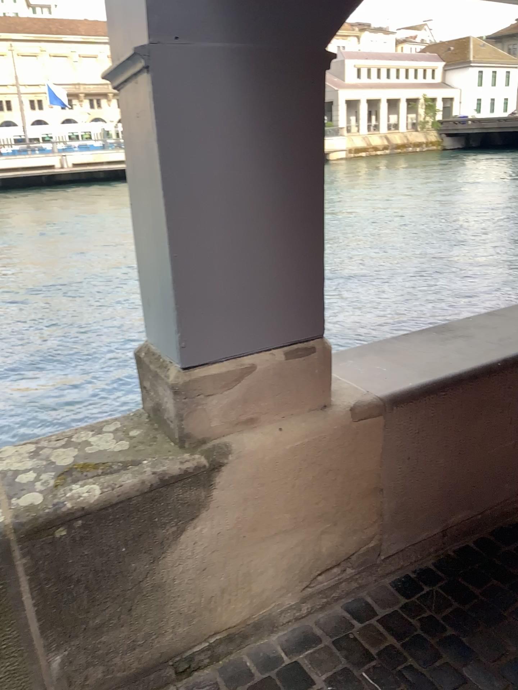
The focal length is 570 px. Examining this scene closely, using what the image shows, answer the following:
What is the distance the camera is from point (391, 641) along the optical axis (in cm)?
174

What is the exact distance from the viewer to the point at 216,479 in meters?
1.57

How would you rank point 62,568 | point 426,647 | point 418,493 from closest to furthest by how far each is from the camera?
point 62,568 < point 426,647 < point 418,493

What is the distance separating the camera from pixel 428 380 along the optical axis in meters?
1.90

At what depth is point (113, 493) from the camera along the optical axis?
1.43m

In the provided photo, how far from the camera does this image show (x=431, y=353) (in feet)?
6.92

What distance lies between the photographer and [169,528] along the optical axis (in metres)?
1.53

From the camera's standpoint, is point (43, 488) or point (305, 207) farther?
point (305, 207)

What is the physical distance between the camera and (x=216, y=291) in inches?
59.0

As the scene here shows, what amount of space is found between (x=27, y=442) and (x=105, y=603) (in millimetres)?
486

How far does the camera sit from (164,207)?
1374 mm

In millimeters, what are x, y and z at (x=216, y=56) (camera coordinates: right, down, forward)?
(-98, -653, 1334)

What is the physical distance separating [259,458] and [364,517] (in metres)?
0.50

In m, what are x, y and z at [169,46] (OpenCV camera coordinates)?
(-0.20, -0.65, 1.28)

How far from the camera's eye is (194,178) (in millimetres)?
1390

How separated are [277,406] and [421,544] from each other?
854mm

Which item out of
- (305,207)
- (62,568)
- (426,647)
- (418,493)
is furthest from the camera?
(418,493)

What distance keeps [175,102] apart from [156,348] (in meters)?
0.63

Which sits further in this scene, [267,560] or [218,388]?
[267,560]

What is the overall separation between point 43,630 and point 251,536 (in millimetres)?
590

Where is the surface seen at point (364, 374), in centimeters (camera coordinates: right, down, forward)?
(36, 13, 194)

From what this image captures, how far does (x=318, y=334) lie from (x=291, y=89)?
671mm

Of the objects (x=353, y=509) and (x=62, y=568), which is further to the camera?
(x=353, y=509)
